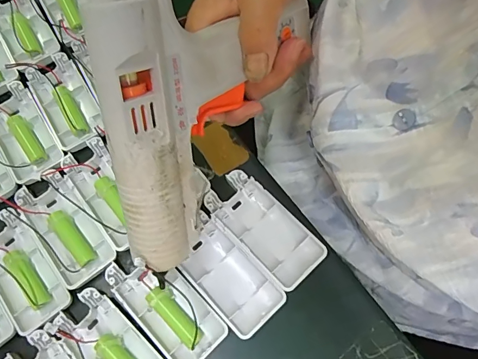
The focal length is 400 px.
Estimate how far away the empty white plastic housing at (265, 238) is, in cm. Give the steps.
Edge pixels: (226, 175), (314, 268)
True size: about 9.9 cm
Apparent size = sqrt((314 - 226)^2 + (268 - 175)^2) = 128 px
Depth = focal length * true size / apparent size = 400 * 9.9 / 128 = 30.9 cm
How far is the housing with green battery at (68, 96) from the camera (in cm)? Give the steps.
Edge pixels: (30, 68), (80, 149)
True size: about 8.4 cm
Apparent size = sqrt((80 - 30)^2 + (149 - 68)^2) = 95 px
Depth = focal length * true size / apparent size = 400 * 8.4 / 95 = 35.4 cm
